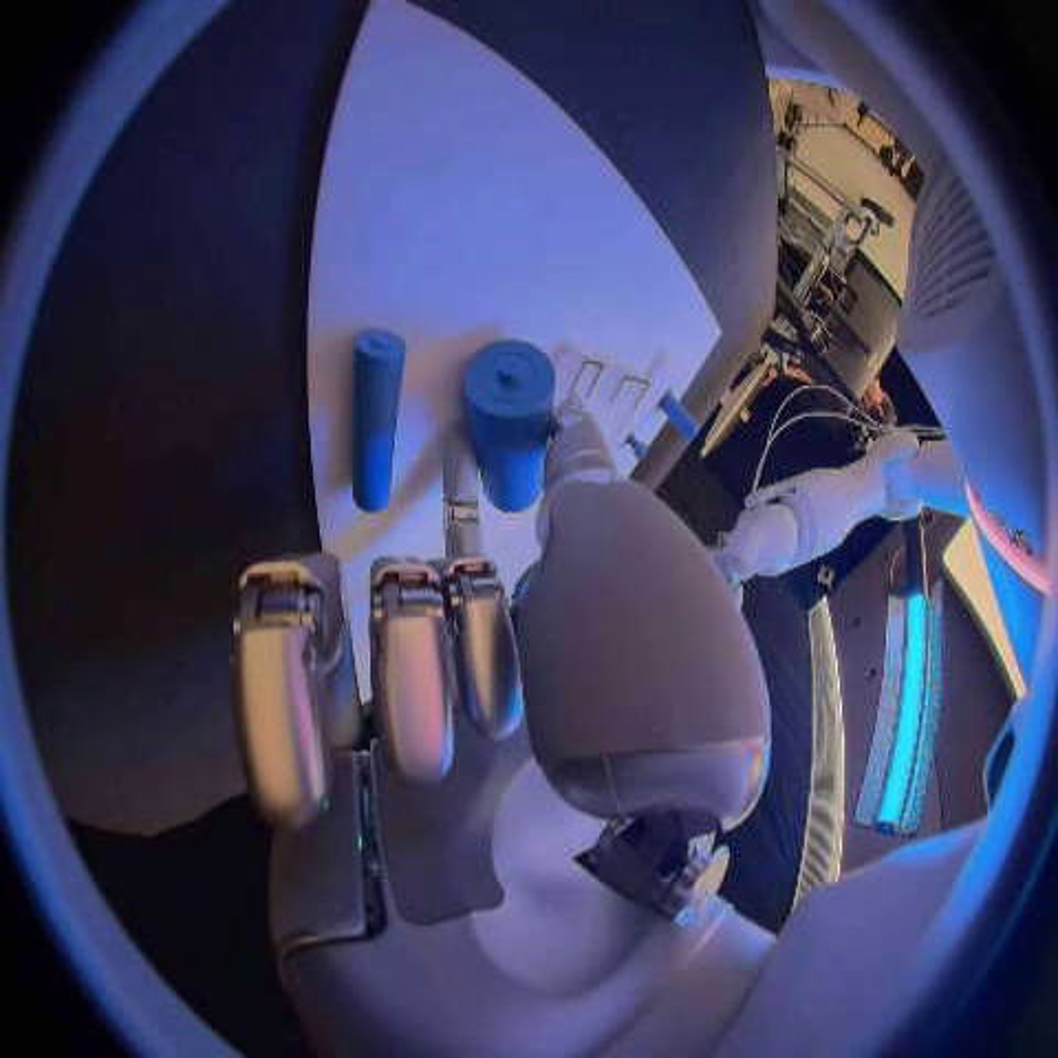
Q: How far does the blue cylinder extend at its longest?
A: 4.9 cm
